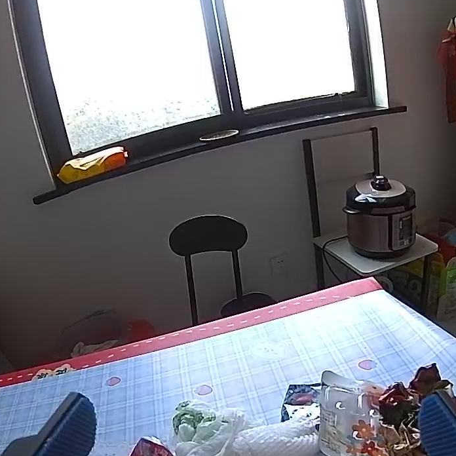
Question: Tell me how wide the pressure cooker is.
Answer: 0.8 ft

